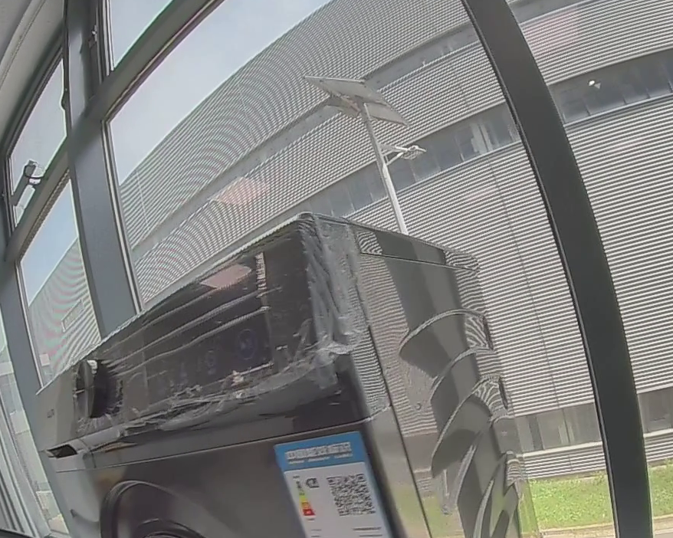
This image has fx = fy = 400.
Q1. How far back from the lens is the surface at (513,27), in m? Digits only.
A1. 0.654

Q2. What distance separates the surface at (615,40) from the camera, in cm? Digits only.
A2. 65.6

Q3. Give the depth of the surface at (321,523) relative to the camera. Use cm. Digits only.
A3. 21.9

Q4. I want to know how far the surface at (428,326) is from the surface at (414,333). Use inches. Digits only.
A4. 1.3

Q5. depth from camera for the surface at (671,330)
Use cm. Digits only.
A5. 59.9

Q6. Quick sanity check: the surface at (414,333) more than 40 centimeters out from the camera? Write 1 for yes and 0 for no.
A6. 0

